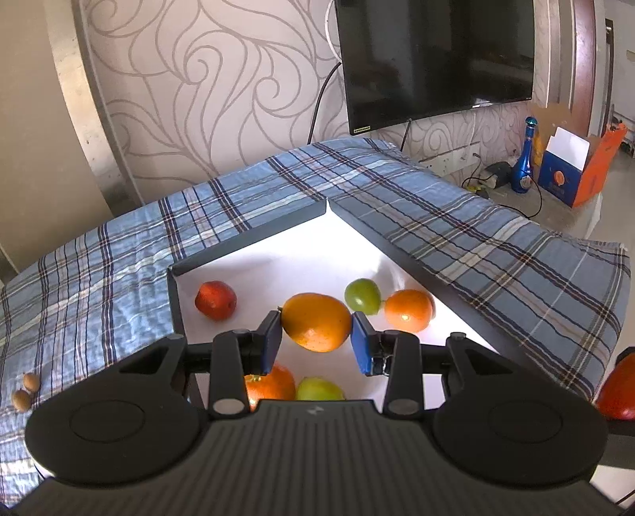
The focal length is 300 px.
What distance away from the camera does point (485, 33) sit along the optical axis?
592 millimetres

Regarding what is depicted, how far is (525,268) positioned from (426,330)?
0.13 m

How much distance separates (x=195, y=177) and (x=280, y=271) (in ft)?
1.30

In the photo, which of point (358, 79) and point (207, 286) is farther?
point (358, 79)

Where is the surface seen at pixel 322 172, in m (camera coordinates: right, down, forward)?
(0.009, -0.114, 0.430)

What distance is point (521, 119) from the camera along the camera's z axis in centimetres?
102.8

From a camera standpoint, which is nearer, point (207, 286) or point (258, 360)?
point (258, 360)

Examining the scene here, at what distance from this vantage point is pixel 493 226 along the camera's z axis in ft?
0.94

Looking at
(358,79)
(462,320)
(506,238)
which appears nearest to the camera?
(462,320)

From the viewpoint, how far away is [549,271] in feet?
0.71

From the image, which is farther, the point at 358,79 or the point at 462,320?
the point at 358,79

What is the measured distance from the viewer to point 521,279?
221 millimetres

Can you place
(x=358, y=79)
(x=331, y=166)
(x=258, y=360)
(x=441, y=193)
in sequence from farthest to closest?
(x=358, y=79)
(x=331, y=166)
(x=441, y=193)
(x=258, y=360)

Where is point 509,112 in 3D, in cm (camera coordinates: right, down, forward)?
(80.6, -57.1, 95.1)

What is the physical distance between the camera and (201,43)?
0.42 metres

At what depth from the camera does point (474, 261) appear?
250mm

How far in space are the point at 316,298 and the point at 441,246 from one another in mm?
184

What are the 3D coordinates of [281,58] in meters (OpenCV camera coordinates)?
(-0.070, -0.386, 0.509)

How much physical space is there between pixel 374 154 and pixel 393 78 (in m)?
0.26

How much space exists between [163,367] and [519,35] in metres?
1.25

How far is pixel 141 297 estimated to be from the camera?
0.918 feet

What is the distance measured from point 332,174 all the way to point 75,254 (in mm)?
408

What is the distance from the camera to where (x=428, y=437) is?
0.162 feet
